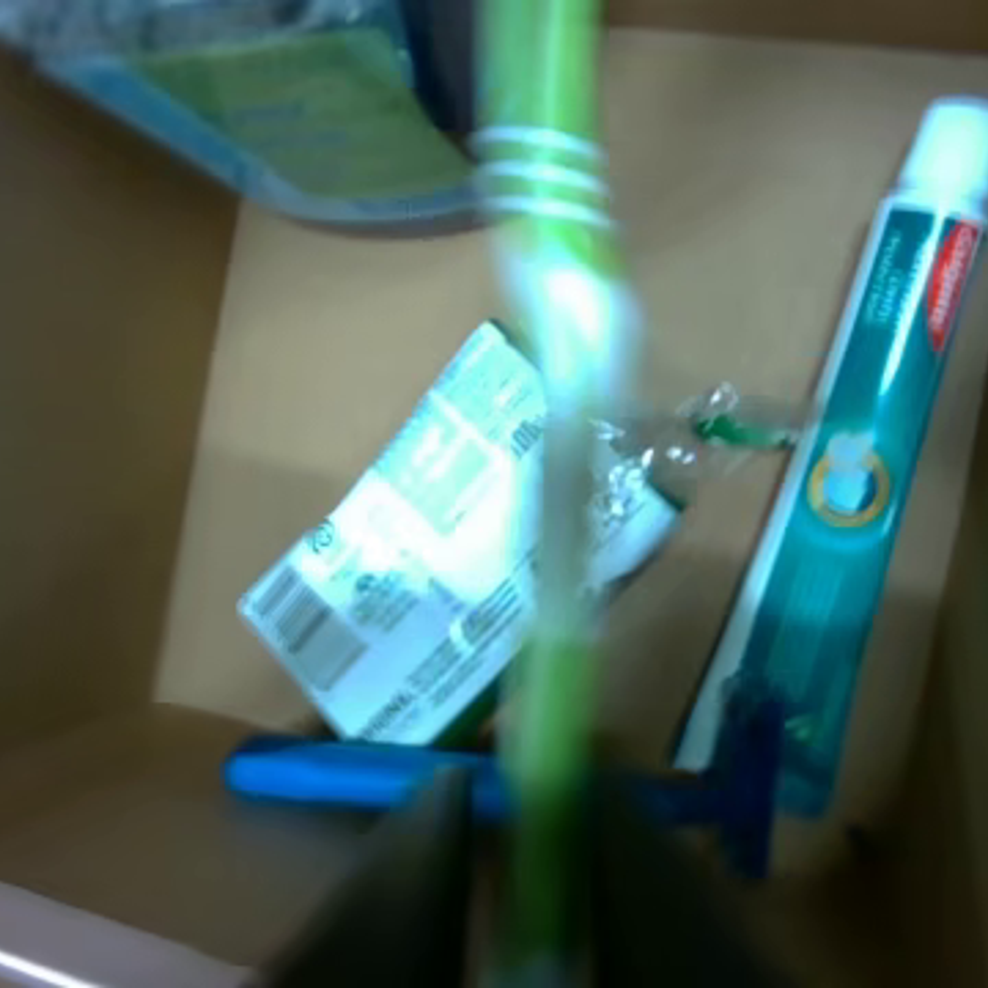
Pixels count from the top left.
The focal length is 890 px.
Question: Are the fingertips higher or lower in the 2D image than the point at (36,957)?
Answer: higher

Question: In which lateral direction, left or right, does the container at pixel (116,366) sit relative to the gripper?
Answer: left

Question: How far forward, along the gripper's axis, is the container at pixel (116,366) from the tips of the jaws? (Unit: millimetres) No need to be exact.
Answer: 115mm

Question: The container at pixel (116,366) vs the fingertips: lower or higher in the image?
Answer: higher

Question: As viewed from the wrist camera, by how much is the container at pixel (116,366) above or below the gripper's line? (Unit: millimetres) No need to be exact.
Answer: 15mm up

